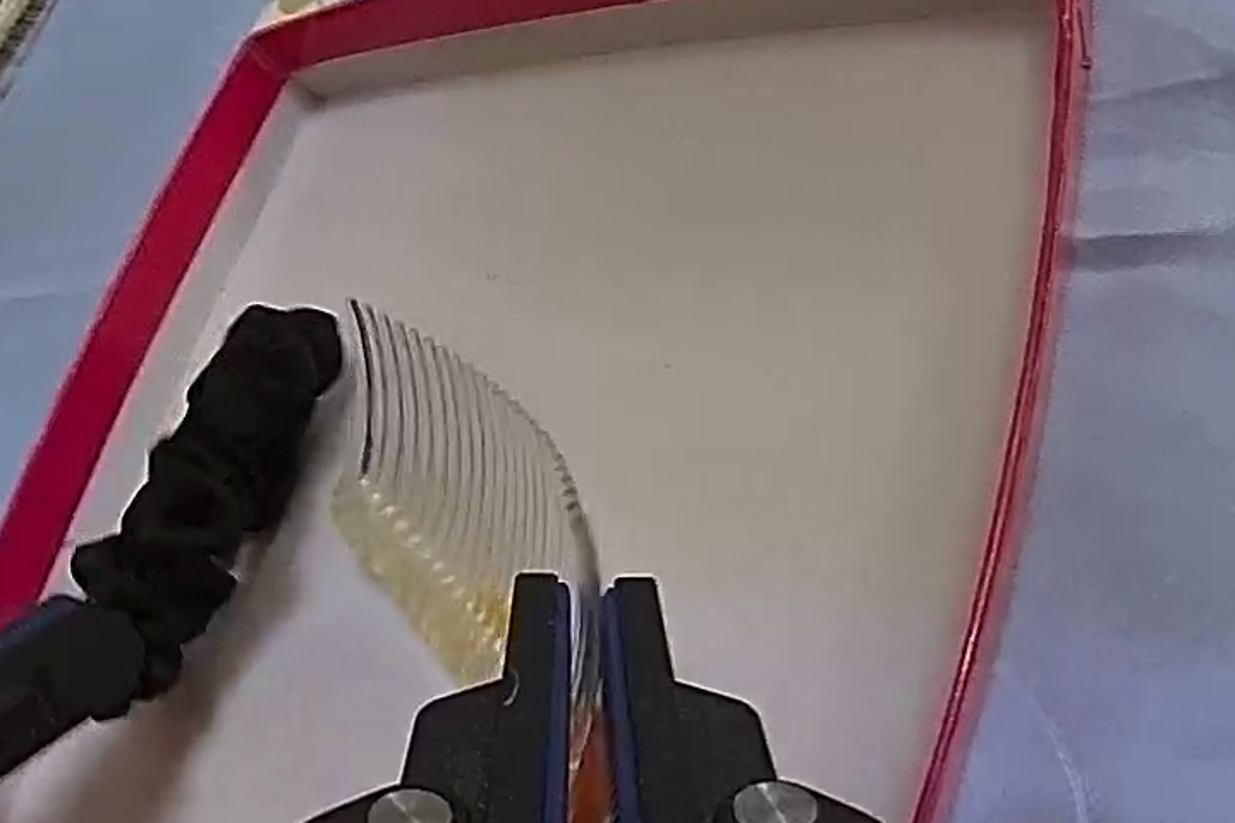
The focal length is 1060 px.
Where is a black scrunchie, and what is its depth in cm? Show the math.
Position in the image: (232, 459)
Endpoints: (154, 451), (272, 528)
Apparent size = √((272 − 154)² + (528 − 451)²) = 141 px
True size ≈ 2.8 cm
Depth = focal length × true size ÷ apparent size = 1060 × 2.8 ÷ 141 = 21.0 cm
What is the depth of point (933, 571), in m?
0.132
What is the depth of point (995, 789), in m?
0.114
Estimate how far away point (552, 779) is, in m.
0.089
